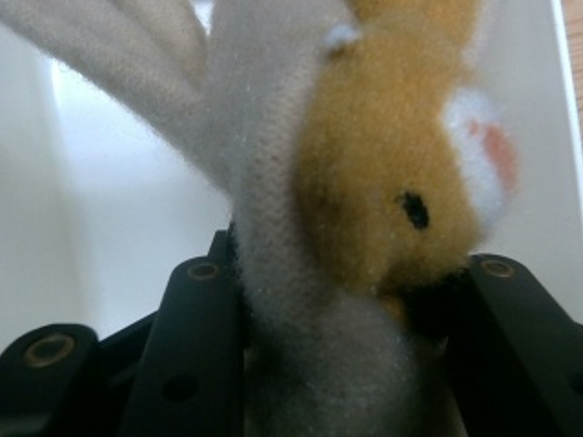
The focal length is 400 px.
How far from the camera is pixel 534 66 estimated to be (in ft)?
0.756

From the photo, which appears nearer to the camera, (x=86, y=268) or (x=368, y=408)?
(x=368, y=408)

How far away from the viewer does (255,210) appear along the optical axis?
0.227ft

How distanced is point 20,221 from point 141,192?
0.178ft

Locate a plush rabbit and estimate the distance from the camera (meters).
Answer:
(350, 182), 0.065 meters

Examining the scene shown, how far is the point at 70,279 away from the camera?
19.5cm

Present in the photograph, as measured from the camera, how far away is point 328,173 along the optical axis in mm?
65

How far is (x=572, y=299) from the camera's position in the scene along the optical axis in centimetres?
23.7

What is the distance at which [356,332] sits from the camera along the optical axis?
70 mm

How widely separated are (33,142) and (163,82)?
0.129 meters

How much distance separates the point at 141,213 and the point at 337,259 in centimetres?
15.8

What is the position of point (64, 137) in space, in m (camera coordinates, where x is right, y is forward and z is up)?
(-0.110, 0.194, 0.039)

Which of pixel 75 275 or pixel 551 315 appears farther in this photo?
pixel 75 275

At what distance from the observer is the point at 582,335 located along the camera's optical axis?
60 mm

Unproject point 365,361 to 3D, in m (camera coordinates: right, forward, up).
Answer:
(0.013, 0.070, -0.026)

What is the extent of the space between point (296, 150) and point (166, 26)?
60 millimetres

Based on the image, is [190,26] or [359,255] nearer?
[359,255]

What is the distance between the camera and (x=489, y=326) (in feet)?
0.212
